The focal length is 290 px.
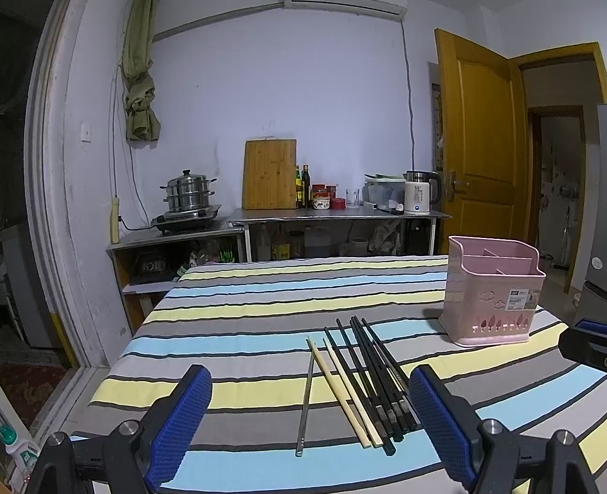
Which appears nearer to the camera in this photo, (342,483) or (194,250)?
(342,483)

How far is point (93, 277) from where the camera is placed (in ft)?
3.617

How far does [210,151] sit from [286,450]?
5.792 feet

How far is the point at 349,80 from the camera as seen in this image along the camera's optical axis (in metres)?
1.674

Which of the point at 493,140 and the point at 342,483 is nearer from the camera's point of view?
the point at 342,483

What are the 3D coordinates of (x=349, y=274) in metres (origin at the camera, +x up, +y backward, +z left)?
(-0.062, -0.637, -0.104)

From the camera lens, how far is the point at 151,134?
154.3 cm

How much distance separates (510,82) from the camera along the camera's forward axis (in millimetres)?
1406

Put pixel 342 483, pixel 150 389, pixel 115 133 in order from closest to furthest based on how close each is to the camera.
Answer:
pixel 342 483
pixel 150 389
pixel 115 133

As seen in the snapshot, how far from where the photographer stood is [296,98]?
1673mm

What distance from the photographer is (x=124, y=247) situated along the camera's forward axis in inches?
49.16

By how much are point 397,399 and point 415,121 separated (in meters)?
1.979

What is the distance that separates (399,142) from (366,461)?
195.3 cm

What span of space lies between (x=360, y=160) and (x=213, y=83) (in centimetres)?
109.3

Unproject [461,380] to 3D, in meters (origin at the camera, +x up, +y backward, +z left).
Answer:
(-0.152, -0.273, -0.189)

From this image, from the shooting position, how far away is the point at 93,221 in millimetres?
1101

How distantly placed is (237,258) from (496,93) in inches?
78.41

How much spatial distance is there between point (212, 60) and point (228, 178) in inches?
33.34

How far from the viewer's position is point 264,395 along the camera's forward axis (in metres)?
0.283

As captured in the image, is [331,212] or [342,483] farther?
[331,212]

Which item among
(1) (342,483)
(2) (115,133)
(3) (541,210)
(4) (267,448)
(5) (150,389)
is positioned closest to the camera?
(1) (342,483)

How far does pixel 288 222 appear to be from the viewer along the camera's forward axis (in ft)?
5.572

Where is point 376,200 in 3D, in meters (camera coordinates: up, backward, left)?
(0.294, -1.731, -0.450)
